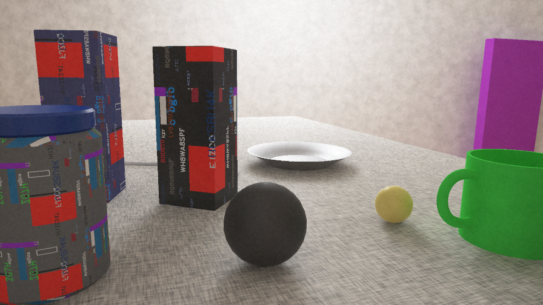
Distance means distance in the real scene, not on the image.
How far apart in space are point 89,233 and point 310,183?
35.2 centimetres

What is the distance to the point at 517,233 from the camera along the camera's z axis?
1.135ft

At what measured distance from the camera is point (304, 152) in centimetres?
77.3

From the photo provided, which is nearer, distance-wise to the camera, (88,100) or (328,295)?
(328,295)

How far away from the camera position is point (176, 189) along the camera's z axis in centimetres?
46.9

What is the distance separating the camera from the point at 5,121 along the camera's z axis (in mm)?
242

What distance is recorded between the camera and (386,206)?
41.3 centimetres

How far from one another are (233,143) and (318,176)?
18.2 centimetres

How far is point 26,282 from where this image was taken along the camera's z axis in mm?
259

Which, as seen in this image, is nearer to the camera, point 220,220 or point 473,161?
point 473,161

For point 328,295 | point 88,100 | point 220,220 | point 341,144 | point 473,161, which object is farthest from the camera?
point 341,144

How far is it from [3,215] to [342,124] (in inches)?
109.80

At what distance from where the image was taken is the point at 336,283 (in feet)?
0.992

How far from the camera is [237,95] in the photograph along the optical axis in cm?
292.7

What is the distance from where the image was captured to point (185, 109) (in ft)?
1.464

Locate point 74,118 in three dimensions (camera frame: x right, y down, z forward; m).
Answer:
(-0.132, -0.023, 0.265)

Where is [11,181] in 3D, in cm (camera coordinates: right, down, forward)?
(-16.1, 1.8, 24.6)

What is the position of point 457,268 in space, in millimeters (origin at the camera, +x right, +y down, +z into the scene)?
(155, 96, 329)

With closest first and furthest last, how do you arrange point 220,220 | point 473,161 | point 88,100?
point 473,161 < point 220,220 < point 88,100

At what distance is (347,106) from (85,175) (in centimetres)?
274.9

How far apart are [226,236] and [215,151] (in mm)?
152

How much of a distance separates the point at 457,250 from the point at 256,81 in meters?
2.628

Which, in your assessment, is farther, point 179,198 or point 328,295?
point 179,198
